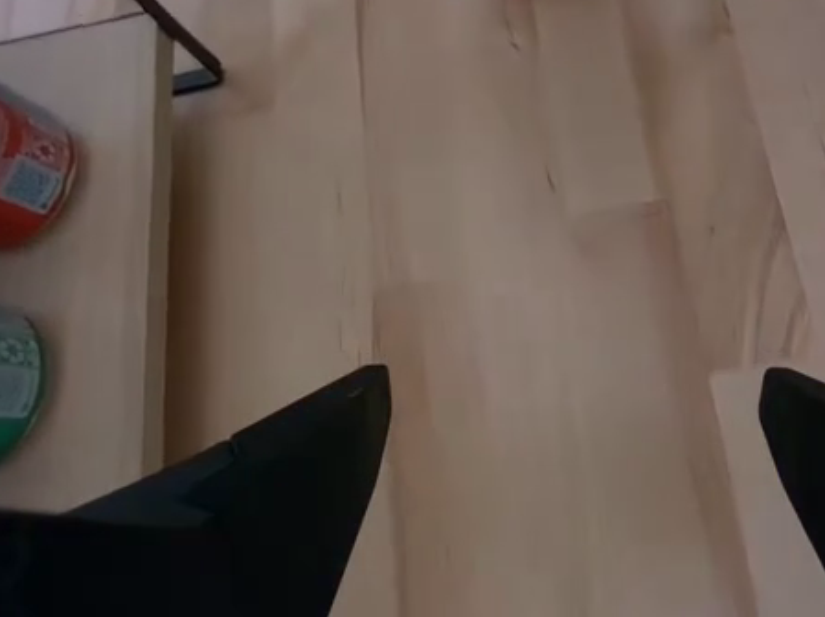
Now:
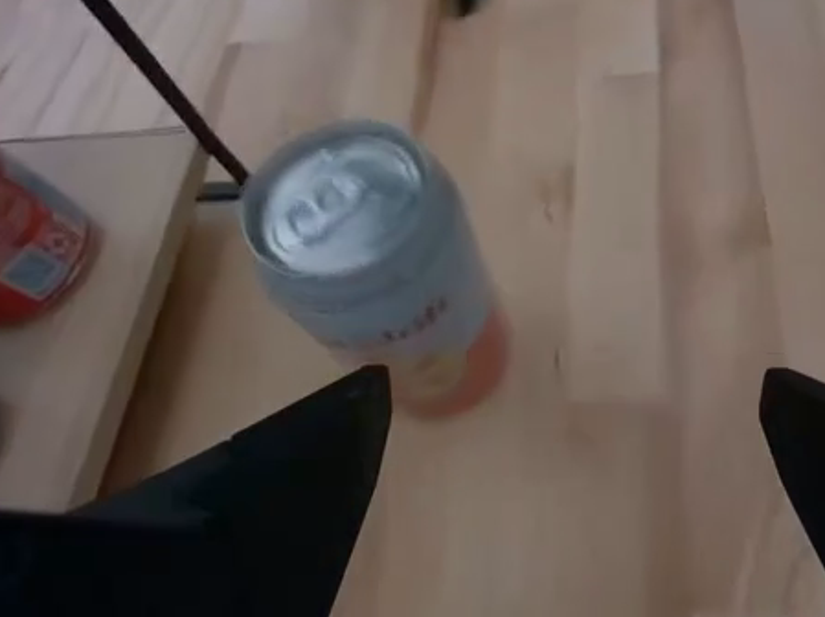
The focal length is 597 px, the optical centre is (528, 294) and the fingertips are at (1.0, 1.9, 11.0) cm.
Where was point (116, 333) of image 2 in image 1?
[134, 233]
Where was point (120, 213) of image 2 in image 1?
[96, 115]
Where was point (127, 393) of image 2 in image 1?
[164, 293]
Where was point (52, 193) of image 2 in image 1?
[21, 101]
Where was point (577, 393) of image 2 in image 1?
[574, 208]
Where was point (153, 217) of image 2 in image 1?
[134, 112]
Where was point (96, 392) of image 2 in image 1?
[134, 292]
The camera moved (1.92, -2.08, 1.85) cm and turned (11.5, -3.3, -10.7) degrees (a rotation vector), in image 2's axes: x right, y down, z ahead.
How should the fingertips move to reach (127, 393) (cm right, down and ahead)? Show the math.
In image 1: (164, 293)
Lens distortion: small
With the camera's turn undone = (164, 293) rotated by (-11.5, 3.3, 10.7) degrees = (202, 348)
Shift in x = 202 - 127 = 75 px
Pixels from centre = 202 - 528 = -326 px
Depth = (focal length × move right - pixels from centre × move ahead) / shift = (597 × 1.92 - (-326) × 1.85) / 75 = (1146.24 - (-603.1)) / 75 = 1749.34 / 75 = 23.3 cm
Right of the camera ≈ -15.8 cm
Down from the camera ≈ 3.9 cm
From the fingertips = (right, down, depth) - fingertips = (-15.8, 3.9, 23.3) - (1.0, 1.9, 11.0) = (-16.8, 2.0, 12.3) cm
Between the fingers? no
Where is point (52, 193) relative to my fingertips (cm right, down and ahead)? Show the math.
In image 1: (21, 101)
Lens distortion: small
With the camera's turn undone = (21, 101) rotated by (-11.5, 3.3, 10.7) degrees = (132, 154)
Shift in x = 132 - 52 = 80 px
Pixels from centre = 132 - 528 = -396 px
Depth = (focal length × move right - pixels from centre × move ahead) / shift = (597 × 1.92 - (-396) × 1.85) / 80 = (1146.24 - (-732.6)) / 80 = 1878.84 / 80 = 23.5 cm
Right of the camera ≈ -19.0 cm
Down from the camera ≈ -4.0 cm
From the fingertips = (right, down, depth) - fingertips = (-19.0, -4.0, 23.5) - (1.0, 1.9, 11.0) = (-20.0, -5.9, 12.5) cm
Between the fingers? no
